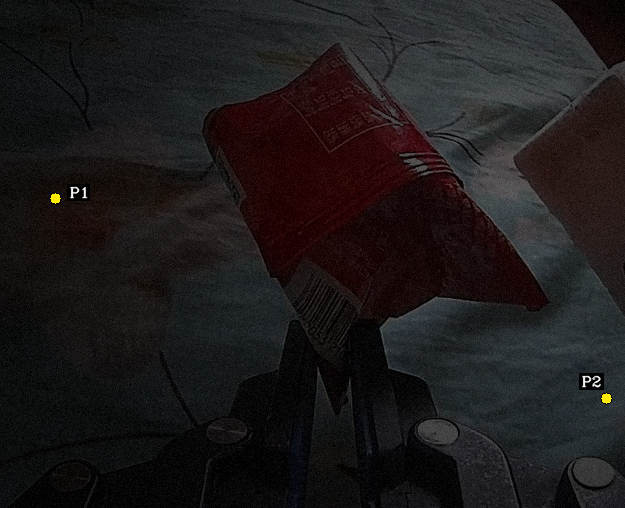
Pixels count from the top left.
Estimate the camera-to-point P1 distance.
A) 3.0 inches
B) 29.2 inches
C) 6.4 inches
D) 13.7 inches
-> C
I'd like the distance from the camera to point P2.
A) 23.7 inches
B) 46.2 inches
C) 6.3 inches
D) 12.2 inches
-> C
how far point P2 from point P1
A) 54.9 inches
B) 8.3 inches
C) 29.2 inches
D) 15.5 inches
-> B
